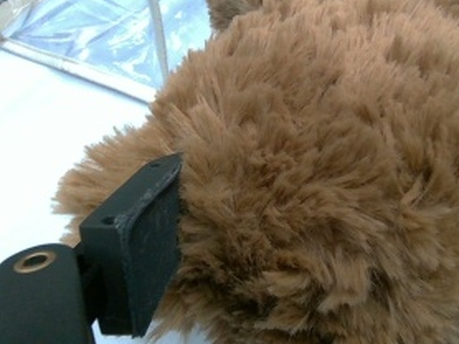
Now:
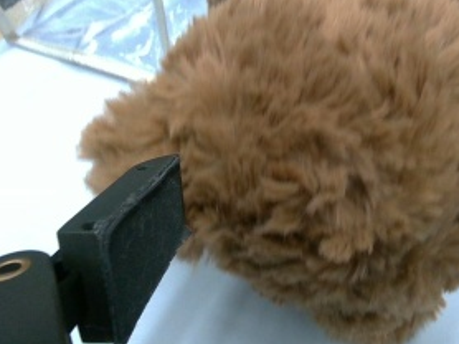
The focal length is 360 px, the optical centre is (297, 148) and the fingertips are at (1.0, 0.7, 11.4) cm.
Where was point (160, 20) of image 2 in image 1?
[157, 30]
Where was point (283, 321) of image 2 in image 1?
out of view
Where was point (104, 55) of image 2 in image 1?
[96, 63]
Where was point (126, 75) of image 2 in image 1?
[118, 86]
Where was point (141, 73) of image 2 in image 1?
[134, 85]
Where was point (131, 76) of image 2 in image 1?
[124, 88]
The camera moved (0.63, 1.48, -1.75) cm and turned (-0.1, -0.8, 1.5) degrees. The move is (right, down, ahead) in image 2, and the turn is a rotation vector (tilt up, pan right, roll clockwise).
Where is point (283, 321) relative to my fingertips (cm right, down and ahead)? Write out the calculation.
In image 1: out of view, so can't triangulate
Estimated depth ≈ 16.3 cm
Right of the camera = (x - centre x) * depth / focal length = (283 - 297) * 16.3 / 360 = -0.6 cm
Down from the camera = (y - centre y) * depth / focal length = (321 - 148) * 16.3 / 360 = 7.8 cm
From the fingertips = (right, down, depth) - fingertips = (-0.6, 7.8, 16.3) - (1.0, 0.7, 11.4) = (-1.6, 7.1, 4.9) cm
If I closed now, would that point be between the fingertips? no
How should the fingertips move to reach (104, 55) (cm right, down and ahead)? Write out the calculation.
In image 1: (96, 63)
Lens distortion: small
Corrected for the turn = (96, 63) rotated by (0.1, 0.8, -1.5) degrees = (100, 68)
Parallax in y = 68 - 55 = 13 px
Pixels from centre = 68 - 148 = -80 px
Depth = (focal length * move down - pixels from centre * move ahead) / parallax = (360 * 1.48 - (-80) * (-1.75)) / 13 = (532.8 - 140) / 13 = 392.8 / 13 = 30.2 cm
Right of the camera = (x - centre x) * depth / focal length = (104 - 297) * 30.2 / 360 = -16.2 cm
Down from the camera = (y - centre y) * depth / focal length = (55 - 148) * 30.2 / 360 = -7.8 cm
From the fingertips = (right, down, depth) - fingertips = (-16.2, -7.8, 30.2) - (1.0, 0.7, 11.4) = (-17.2, -8.5, 18.8) cm
If I closed now, would that point be between the fingertips? no
